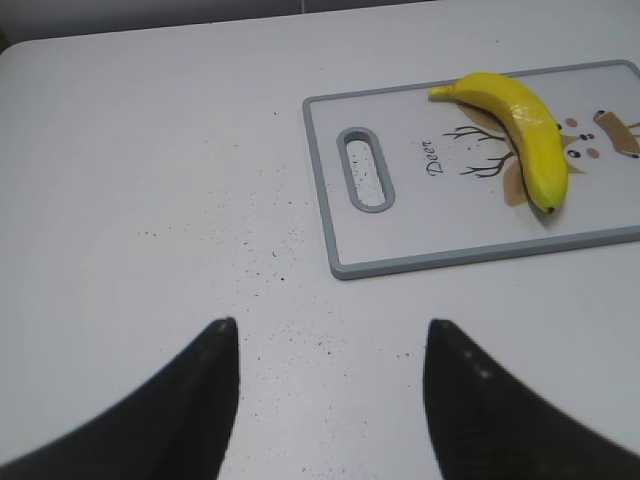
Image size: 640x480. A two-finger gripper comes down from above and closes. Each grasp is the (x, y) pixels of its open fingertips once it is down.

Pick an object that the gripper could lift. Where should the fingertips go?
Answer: [[493, 165], [574, 150]]

